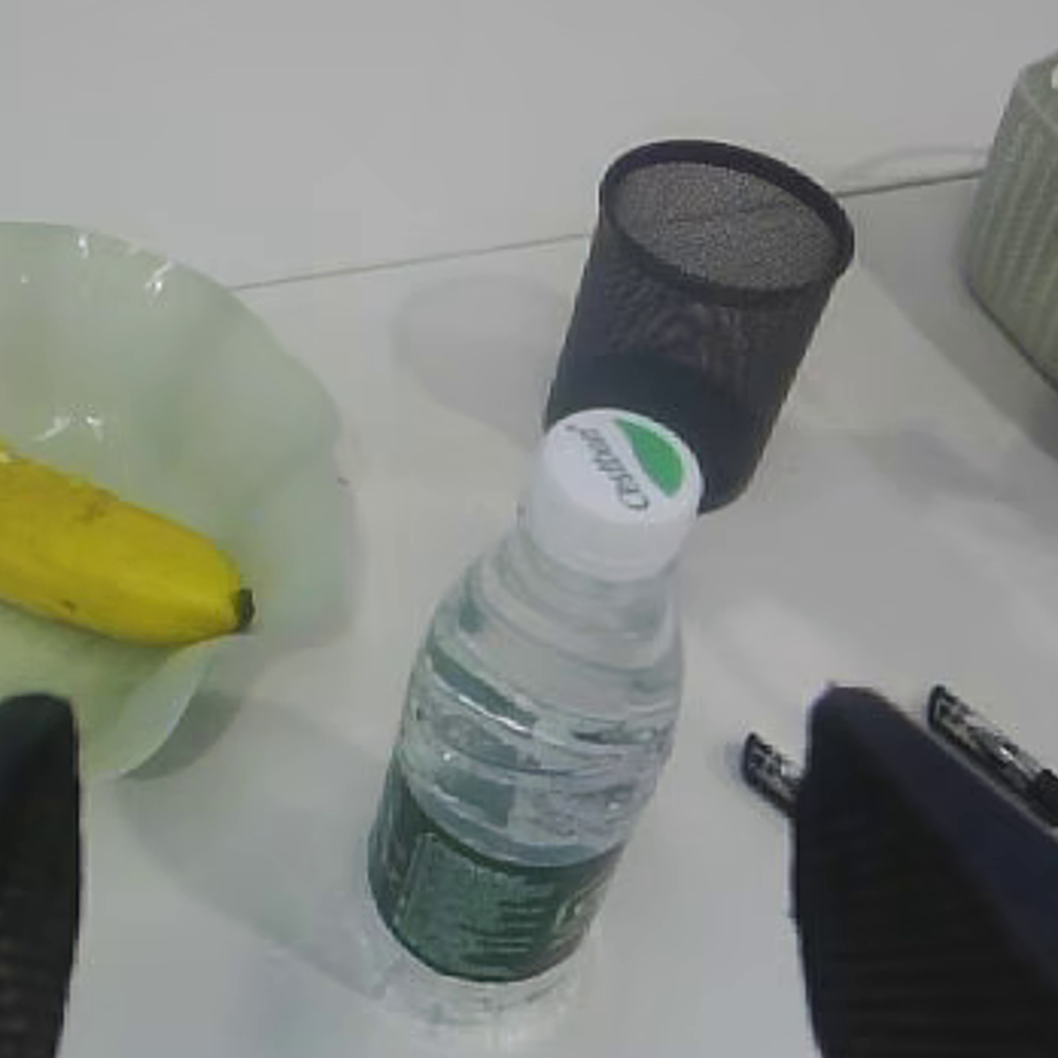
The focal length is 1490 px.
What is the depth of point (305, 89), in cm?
68.7
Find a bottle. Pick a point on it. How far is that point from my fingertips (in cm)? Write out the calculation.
Where the fingertips would meet: at (442, 799), depth ≈ 12.0 cm
Bottle: at (542, 703), depth ≈ 30.0 cm
Ahead = object depth - fingertip depth = 30.0 - 12.0 = 18.0 cm
Right of the fingertips ≈ 2.3 cm
Down from the fingertips ≈ 2.8 cm
Total distance = √(ahead² + right² + down²) = √(18.0² + 2.3² + 2.8²) = 18.4 cm
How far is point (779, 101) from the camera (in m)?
0.746
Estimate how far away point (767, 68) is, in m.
0.767
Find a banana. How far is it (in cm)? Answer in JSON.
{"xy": [16, 527], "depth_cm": 42.8}
